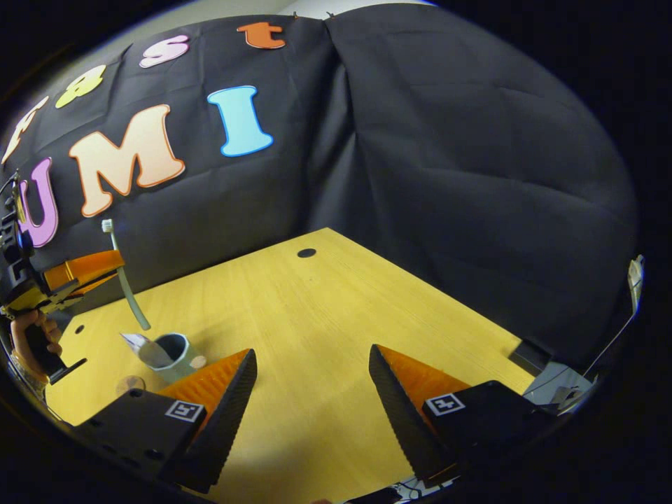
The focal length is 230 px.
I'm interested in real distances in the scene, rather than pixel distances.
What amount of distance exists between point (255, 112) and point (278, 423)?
2.722 feet

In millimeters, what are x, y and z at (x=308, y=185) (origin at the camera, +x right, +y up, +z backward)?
(-90, 259, -741)

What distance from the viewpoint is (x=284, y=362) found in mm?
275

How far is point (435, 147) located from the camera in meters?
0.54

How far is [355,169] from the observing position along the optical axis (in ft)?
2.63

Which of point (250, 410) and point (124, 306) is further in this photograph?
point (124, 306)

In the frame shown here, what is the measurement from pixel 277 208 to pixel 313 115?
40.1cm

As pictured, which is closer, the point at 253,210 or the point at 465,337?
the point at 465,337

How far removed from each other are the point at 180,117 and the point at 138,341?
0.67 meters

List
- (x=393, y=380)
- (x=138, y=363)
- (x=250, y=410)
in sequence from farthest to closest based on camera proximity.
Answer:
(x=138, y=363) > (x=250, y=410) > (x=393, y=380)

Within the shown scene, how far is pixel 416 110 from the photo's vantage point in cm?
51.5

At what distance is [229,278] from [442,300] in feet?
1.59

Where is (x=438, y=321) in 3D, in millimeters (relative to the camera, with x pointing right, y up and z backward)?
(164, -121, -313)

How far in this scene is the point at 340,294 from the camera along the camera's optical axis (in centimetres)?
41.3

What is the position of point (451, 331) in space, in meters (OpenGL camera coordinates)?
(0.177, -0.132, -0.288)

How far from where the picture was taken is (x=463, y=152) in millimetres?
480

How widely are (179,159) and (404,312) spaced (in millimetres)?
701

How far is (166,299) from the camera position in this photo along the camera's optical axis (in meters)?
0.45

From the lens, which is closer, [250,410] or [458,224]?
[250,410]

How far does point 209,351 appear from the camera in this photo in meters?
0.29

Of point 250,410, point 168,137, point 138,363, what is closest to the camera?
point 250,410

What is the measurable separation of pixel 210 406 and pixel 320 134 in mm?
834

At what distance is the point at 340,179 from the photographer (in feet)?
2.59
